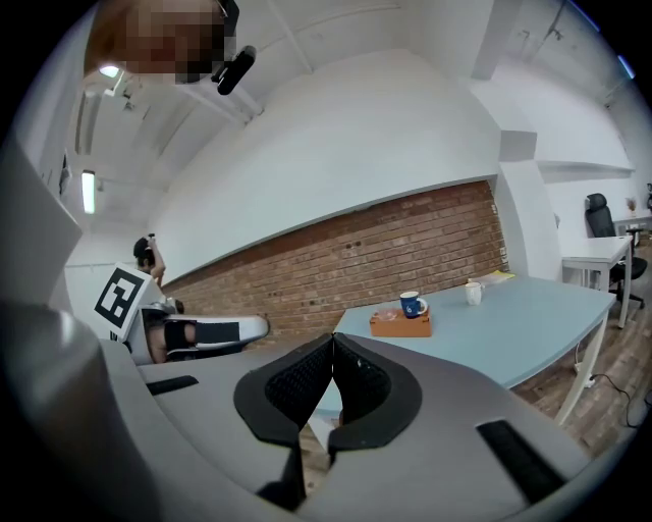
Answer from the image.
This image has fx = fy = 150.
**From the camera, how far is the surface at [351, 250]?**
106.5 cm

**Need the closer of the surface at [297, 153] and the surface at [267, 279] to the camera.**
the surface at [297, 153]

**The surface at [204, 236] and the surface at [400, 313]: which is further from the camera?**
the surface at [204, 236]

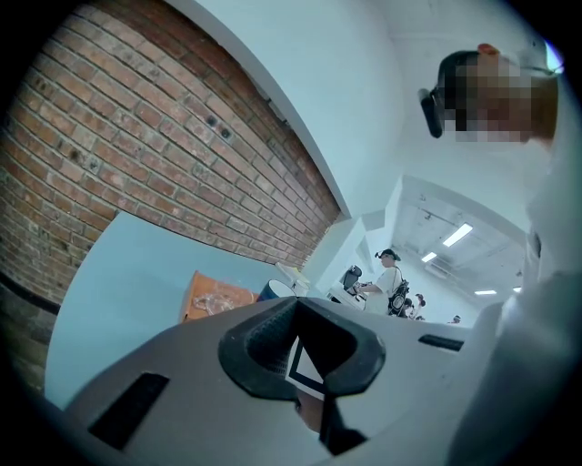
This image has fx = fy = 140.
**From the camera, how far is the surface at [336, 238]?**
115.7 cm

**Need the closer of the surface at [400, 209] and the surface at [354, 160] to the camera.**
the surface at [354, 160]

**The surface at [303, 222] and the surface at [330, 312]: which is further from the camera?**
the surface at [303, 222]

